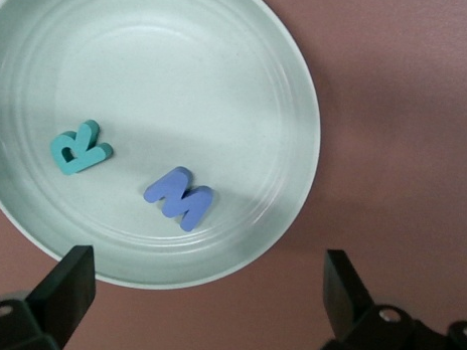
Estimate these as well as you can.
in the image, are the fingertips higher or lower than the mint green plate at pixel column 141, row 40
The fingertips are lower in the image.

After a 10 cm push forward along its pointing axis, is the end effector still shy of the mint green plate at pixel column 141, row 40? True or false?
False

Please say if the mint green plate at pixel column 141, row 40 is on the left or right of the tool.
It's left for the mint green plate at pixel column 141, row 40.

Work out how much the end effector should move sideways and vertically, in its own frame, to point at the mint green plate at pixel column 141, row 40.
Aligning the claw with the mint green plate at pixel column 141, row 40 in the gripper's frame takes 4.3 cm to the left and 10.3 cm up.

